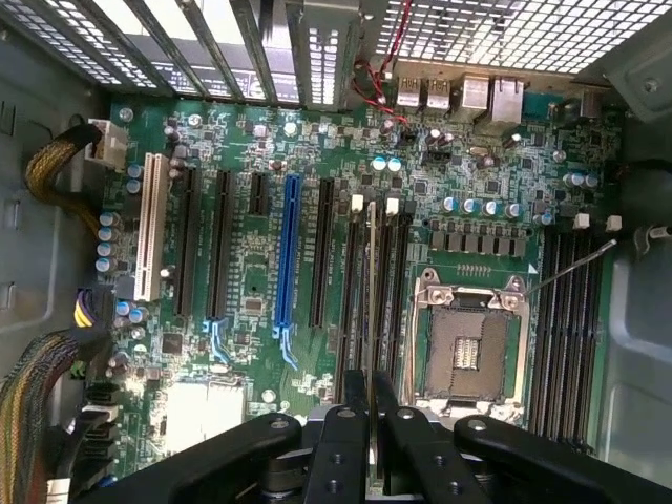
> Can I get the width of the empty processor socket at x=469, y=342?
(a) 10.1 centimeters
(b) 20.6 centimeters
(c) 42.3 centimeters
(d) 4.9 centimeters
d
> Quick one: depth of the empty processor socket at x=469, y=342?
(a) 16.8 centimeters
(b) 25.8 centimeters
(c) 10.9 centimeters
b
